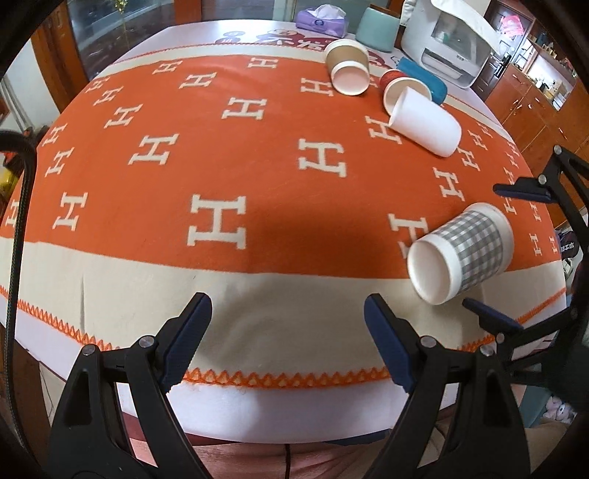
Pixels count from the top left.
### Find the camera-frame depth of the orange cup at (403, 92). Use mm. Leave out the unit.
225

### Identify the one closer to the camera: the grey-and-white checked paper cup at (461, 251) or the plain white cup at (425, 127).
grey-and-white checked paper cup

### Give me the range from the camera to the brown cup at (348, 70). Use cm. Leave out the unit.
24.2

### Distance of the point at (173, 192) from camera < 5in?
no

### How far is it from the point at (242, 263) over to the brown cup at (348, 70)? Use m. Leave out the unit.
0.279

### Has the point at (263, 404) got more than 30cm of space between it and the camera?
no

